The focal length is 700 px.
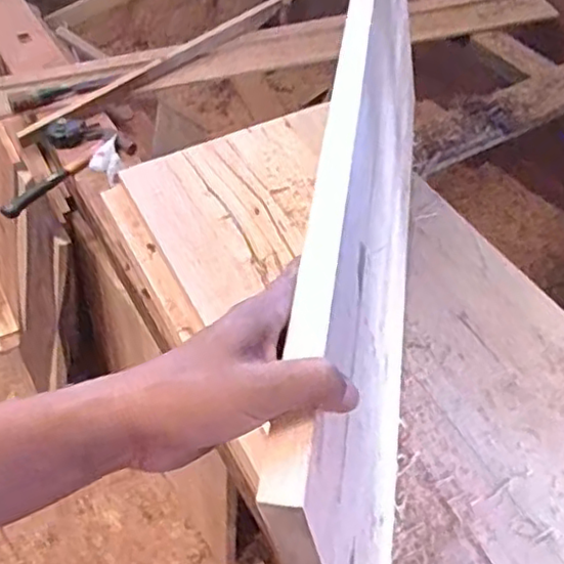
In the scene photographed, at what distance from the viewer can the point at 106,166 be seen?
1299 millimetres

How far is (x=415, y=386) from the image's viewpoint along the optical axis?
830mm

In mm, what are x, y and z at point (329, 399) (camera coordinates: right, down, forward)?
(21, 54, 326)

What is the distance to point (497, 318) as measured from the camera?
90.0 cm

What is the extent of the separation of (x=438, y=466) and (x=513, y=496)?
76 mm

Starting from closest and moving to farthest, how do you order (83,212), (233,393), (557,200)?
(233,393)
(83,212)
(557,200)

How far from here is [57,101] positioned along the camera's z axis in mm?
1509

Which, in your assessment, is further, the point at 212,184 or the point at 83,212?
the point at 83,212

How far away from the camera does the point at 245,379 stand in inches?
12.57

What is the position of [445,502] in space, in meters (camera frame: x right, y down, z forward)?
(0.163, 0.221, 0.733)

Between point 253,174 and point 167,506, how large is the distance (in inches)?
32.93

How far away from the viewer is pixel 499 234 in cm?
206.6

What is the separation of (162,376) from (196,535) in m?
1.340

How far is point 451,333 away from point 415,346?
0.175 ft

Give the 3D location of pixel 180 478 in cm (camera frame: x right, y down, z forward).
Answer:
(-22.9, 43.7, 156.9)

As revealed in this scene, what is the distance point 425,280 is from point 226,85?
1.606 meters

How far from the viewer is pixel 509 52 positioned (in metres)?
1.753

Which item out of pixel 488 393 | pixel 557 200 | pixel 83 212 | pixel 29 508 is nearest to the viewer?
pixel 29 508

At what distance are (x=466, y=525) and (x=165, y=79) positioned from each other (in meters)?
1.168

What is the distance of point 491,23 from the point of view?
1736mm

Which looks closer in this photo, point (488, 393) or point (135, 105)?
point (488, 393)

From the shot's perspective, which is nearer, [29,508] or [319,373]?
[319,373]

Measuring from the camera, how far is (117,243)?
1.171 metres
